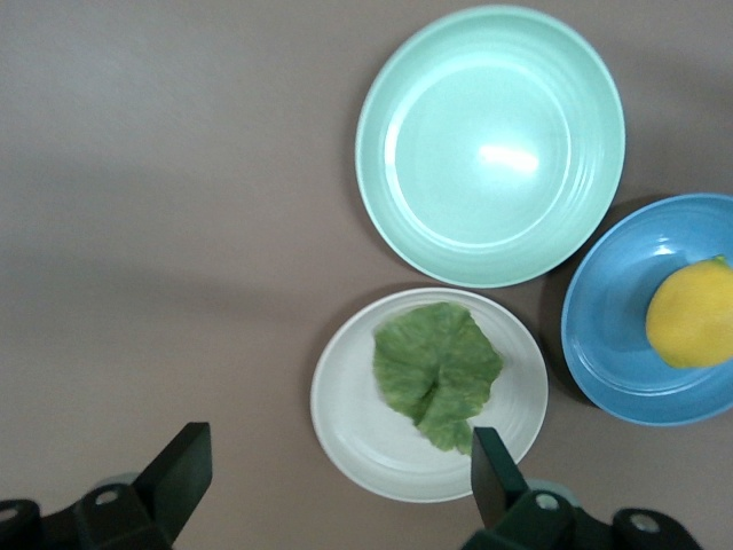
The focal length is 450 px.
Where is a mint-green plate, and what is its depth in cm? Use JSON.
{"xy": [493, 136], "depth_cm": 33.5}
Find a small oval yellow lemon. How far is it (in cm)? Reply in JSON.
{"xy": [691, 308], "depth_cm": 32.1}
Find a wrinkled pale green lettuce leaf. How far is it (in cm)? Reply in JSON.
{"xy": [436, 363], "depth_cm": 36.7}
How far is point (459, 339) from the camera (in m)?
0.366
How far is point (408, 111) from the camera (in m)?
0.327
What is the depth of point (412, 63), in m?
0.312
